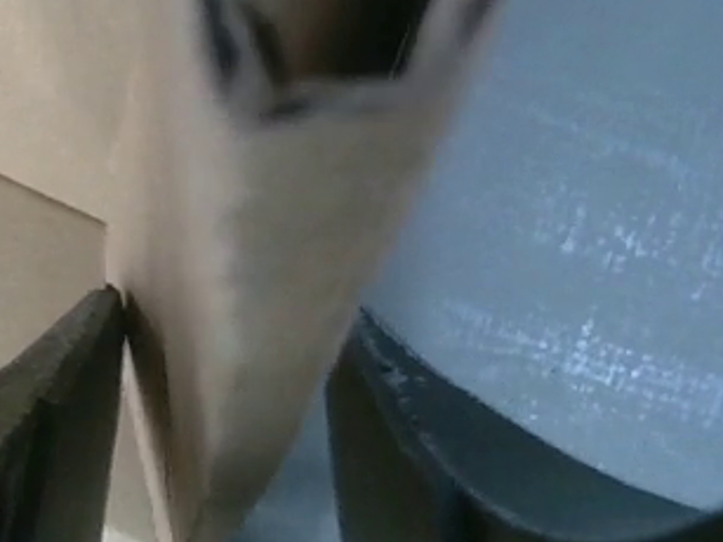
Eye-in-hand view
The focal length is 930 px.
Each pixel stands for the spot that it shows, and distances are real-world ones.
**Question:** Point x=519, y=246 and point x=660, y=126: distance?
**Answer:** The distance is about 3.8 cm.

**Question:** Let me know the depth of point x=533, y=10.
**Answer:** About 19.6 cm.

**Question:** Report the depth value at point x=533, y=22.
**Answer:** Approximately 19.6 cm.

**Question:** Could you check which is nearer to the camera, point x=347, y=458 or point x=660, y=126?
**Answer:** Point x=347, y=458, it seems.

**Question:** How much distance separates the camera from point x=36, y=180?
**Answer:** Maybe 19.0 cm.

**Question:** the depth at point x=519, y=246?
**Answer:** Depth: 20.2 cm.

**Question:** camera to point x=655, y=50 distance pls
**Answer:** Somewhere near 19.6 cm.

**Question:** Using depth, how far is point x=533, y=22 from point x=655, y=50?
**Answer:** It comes to 2.5 cm.

